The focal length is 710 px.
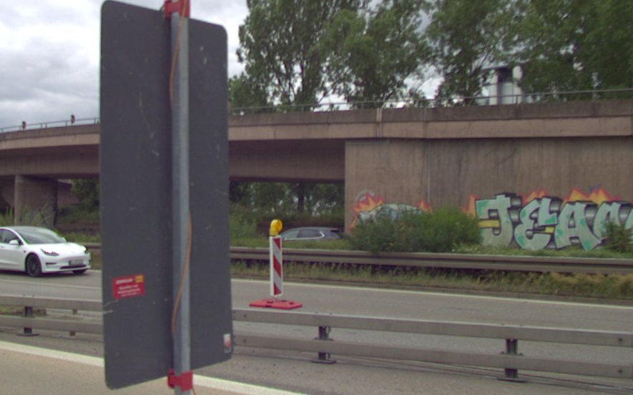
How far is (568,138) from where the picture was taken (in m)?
27.7

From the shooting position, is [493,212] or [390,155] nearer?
[493,212]

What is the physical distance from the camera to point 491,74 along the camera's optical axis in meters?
48.7

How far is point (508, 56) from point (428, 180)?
1498 centimetres

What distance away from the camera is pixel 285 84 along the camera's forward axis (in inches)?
2281

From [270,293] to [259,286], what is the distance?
5.44ft

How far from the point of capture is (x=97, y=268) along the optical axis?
21763 millimetres

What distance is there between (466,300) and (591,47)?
2964 centimetres

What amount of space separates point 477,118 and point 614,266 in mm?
14354

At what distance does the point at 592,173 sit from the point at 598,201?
978 mm

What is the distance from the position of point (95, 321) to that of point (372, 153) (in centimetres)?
2191

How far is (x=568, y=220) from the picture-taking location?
27.5 meters

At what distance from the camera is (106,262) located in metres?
22.1

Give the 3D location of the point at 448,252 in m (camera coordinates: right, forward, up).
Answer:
(2.87, 16.96, -1.21)

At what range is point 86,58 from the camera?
78.6 inches

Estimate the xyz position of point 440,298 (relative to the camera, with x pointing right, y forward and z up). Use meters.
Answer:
(2.30, 14.49, -1.91)

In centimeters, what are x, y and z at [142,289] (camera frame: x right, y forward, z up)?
(-398, 1599, -206)

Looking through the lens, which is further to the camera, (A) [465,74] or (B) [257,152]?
(A) [465,74]

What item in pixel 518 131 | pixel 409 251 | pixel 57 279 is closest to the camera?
pixel 409 251

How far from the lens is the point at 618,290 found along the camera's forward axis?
1473cm

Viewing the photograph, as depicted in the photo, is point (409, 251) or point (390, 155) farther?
point (390, 155)

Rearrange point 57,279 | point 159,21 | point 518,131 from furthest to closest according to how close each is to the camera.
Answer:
point 518,131 → point 57,279 → point 159,21

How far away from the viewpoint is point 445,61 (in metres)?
48.5
